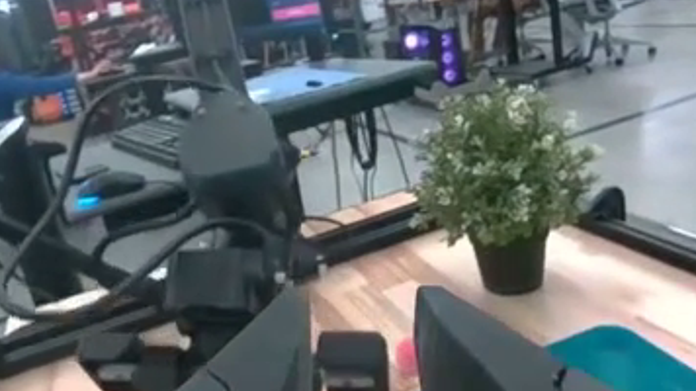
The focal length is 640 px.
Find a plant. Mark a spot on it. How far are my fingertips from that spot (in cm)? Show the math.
Where the fingertips would meet: pixel (364, 309), depth ~ 10.9 cm
Plant: pixel (507, 176), depth ~ 59.8 cm
Ahead = object depth - fingertip depth = 59.8 - 10.9 = 48.9 cm
Right of the fingertips ~ 18.2 cm
Down from the fingertips ~ -4.2 cm
Straight-line distance = sqrt(ahead**2 + right**2 + down**2) = sqrt(48.9**2 + 18.2**2 + (-4.2)**2) = 52.3 cm
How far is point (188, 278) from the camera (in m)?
0.35
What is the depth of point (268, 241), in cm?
38.9
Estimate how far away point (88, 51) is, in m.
4.81
